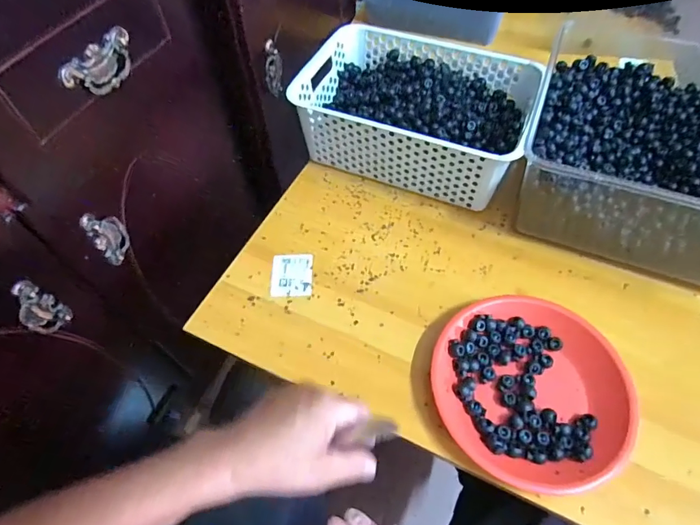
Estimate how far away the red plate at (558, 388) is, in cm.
44.3
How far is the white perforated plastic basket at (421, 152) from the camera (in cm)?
62.3
